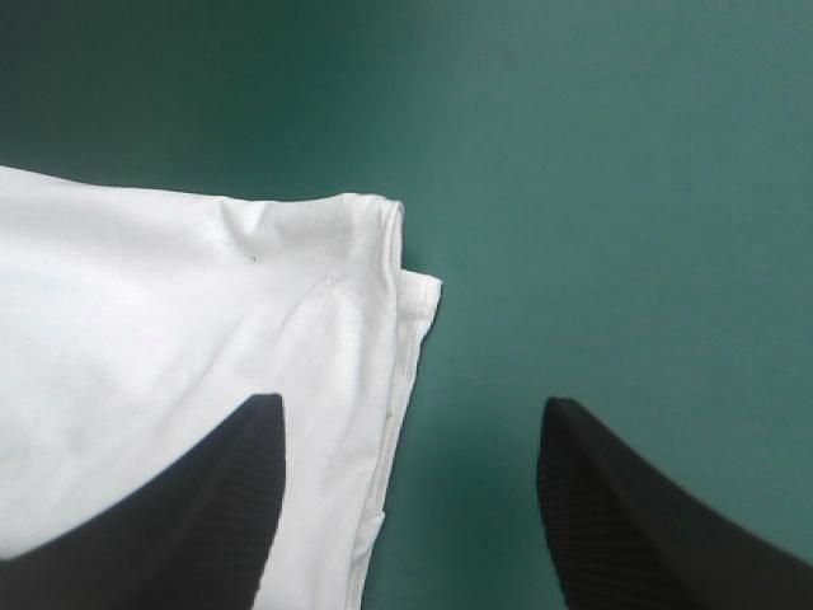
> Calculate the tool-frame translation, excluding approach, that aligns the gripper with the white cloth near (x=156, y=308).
4.8 inches to the left and 2.0 inches down.
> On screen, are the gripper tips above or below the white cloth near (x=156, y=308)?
Below.
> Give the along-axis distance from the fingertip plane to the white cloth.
7.0 inches.
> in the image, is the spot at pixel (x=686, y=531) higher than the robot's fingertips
No.
